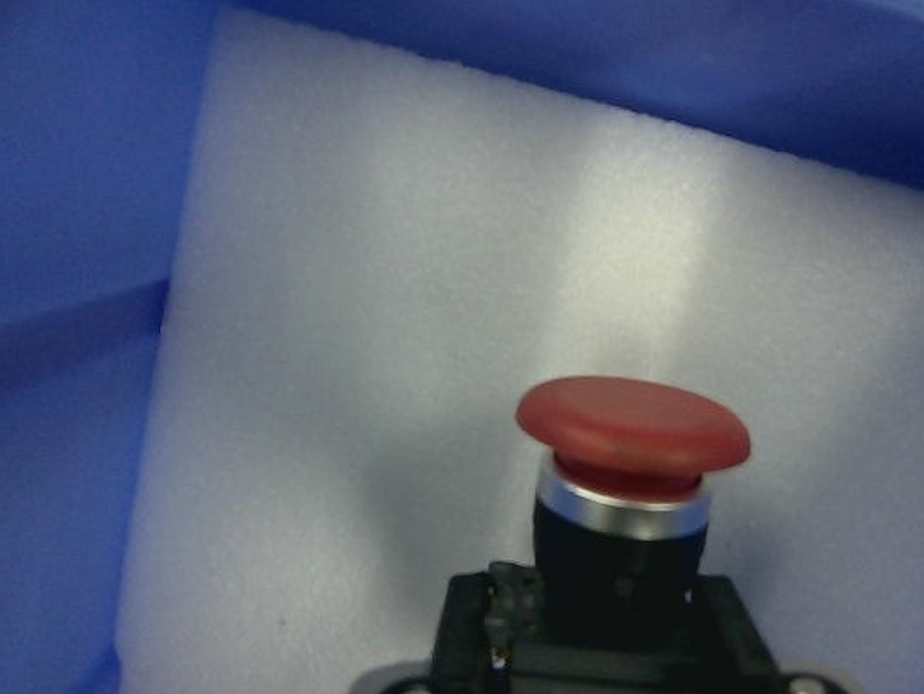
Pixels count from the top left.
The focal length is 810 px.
Sideways and up-down adjustment to point the claw at the red-capped button at (640,438)? Answer: 5 mm to the right; 46 mm up
What's the distance to the red-capped button at (640,438) from the camera position? Answer: Approximately 126 mm
